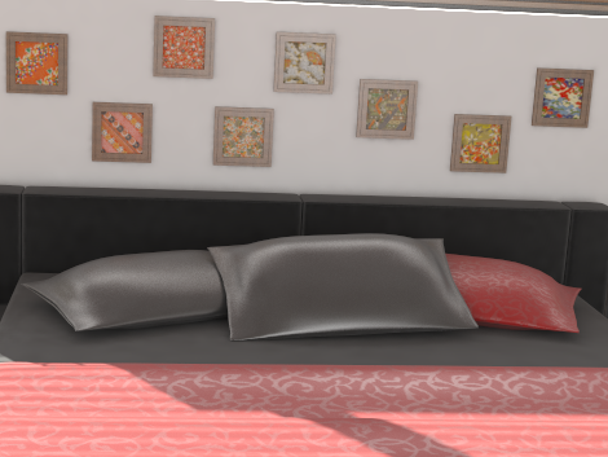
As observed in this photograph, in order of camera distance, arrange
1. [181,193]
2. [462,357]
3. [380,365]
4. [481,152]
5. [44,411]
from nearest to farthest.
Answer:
[44,411] < [380,365] < [462,357] < [181,193] < [481,152]

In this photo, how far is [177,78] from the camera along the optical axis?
385cm

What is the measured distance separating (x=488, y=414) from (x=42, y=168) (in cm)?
189

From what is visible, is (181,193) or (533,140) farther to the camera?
(533,140)

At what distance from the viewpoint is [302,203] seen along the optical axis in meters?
3.85

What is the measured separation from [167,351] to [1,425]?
2.38ft

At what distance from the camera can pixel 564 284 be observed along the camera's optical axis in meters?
3.99

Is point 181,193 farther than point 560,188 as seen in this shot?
No

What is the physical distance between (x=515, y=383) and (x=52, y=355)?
1178 mm

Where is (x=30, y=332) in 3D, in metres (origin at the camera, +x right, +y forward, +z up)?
(-0.75, 3.12, -0.28)

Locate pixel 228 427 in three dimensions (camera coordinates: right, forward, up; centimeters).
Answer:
(-16, 242, -42)

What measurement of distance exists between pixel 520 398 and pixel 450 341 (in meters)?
0.51

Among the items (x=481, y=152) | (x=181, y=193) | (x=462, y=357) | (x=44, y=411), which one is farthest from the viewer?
(x=481, y=152)

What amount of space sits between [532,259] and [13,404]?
203cm

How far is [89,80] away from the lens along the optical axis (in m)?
3.81

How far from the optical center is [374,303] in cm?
324

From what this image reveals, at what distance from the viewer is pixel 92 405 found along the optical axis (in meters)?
2.56

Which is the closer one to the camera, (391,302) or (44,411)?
(44,411)

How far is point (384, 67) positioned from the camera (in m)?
3.93

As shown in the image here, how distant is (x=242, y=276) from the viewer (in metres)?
3.30

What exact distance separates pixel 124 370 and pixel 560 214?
1789 mm

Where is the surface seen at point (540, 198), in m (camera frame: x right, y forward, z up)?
(0.84, 4.10, 0.11)

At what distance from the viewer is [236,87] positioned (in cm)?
388
